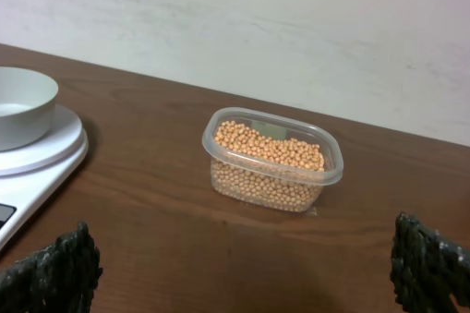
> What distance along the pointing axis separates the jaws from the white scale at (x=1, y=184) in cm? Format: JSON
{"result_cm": 17.1}
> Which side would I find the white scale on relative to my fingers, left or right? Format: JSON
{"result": "left"}
